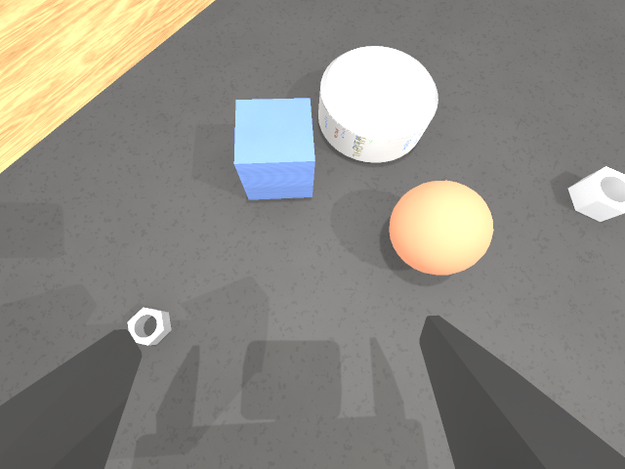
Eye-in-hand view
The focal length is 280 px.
Ranking the nut at x=141, y=321 and the ball at x=440, y=228 by depth, the farther comes out as the nut.
The camera is separated from the can at x=376, y=104 by 18.8 centimetres.
Measured from the camera, the block at x=274, y=148 is 16.1 centimetres away.
